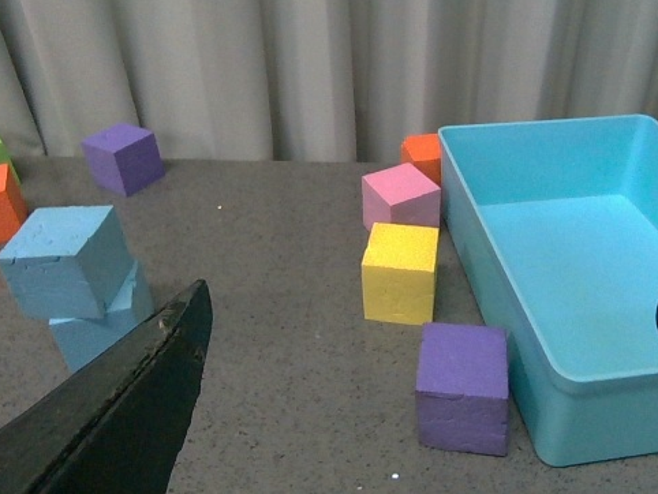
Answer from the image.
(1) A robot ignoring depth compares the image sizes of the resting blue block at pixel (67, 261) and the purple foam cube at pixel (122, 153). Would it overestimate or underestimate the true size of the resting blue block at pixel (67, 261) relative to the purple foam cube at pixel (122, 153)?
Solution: Overestimate.
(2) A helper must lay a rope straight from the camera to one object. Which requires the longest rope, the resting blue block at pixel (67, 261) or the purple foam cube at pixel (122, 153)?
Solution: The purple foam cube.
